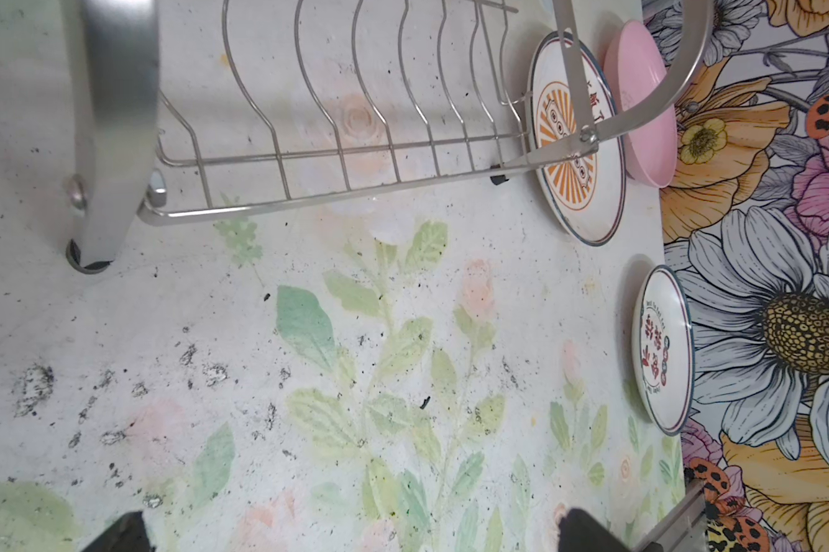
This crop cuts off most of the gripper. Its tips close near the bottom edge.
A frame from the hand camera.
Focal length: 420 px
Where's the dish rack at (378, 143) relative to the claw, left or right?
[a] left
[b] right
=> b
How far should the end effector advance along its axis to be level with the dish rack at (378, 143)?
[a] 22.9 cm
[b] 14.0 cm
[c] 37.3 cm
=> a
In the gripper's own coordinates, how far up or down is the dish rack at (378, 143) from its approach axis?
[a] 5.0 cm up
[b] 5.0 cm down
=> a
